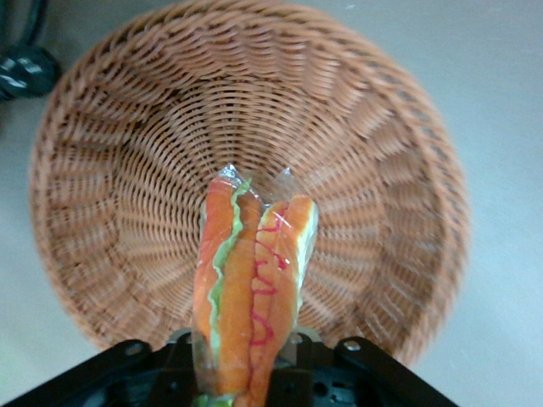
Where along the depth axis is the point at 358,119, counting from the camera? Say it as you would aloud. Twenty-one centimetres.
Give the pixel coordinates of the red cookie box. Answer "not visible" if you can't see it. not visible
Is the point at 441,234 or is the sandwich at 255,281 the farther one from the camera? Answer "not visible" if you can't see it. The point at 441,234.
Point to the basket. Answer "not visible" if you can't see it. 128,170
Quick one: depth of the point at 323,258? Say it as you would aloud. Twenty-five centimetres.
